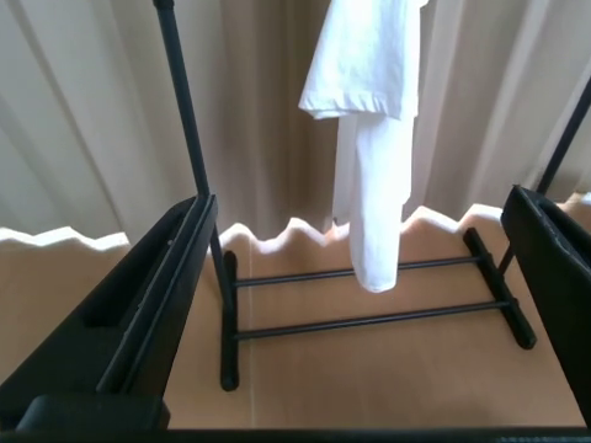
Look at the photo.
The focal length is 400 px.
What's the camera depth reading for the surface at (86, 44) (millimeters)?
862 millimeters.
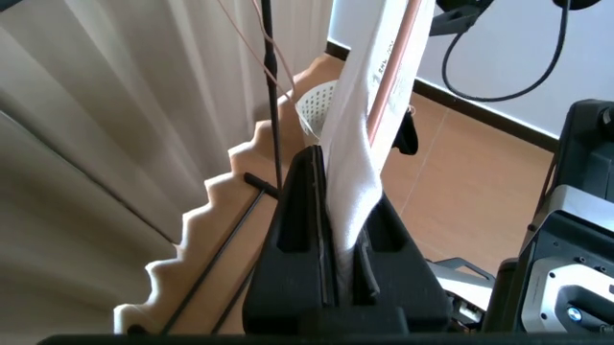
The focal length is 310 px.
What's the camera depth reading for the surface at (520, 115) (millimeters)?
1620 millimeters.
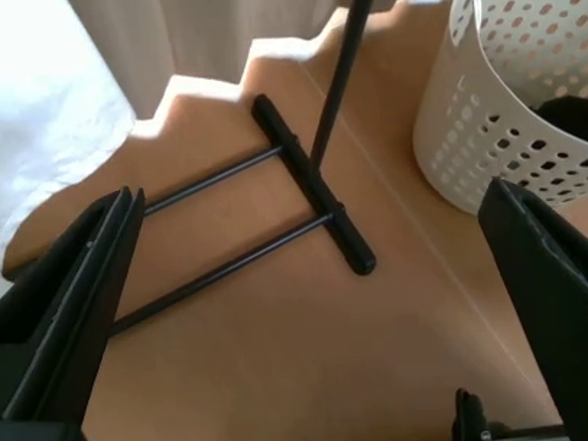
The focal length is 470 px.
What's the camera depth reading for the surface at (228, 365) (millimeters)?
775 millimeters.
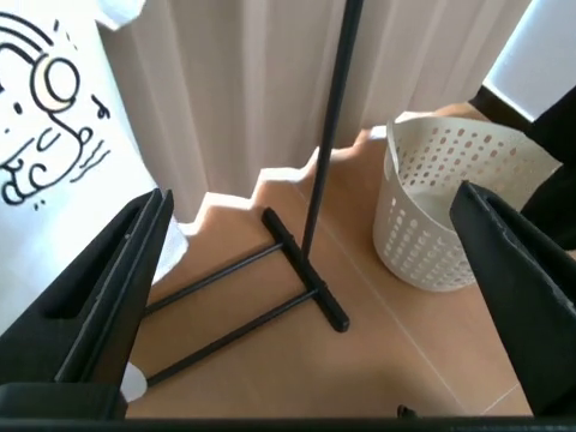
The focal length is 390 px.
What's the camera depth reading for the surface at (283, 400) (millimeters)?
908 millimeters.
